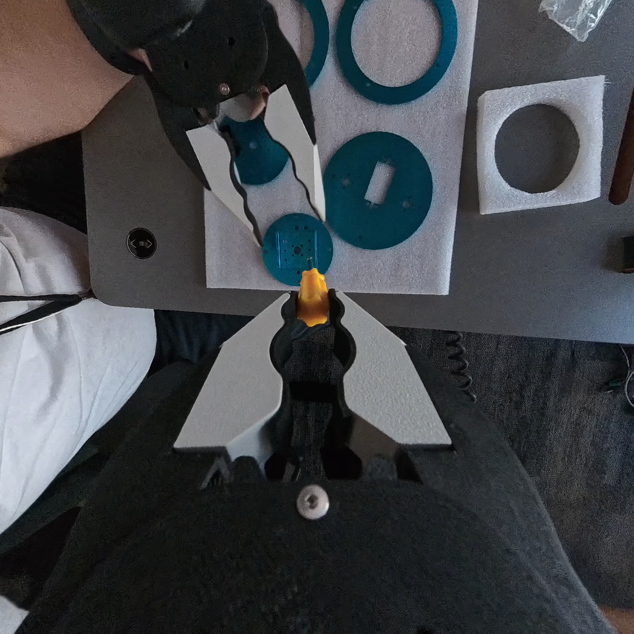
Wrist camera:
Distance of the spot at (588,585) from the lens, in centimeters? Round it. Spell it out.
One hundred sixteen centimetres

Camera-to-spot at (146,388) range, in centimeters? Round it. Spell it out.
Forty-four centimetres

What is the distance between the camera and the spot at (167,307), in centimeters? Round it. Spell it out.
Thirty-two centimetres

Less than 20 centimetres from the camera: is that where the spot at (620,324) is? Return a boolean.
False

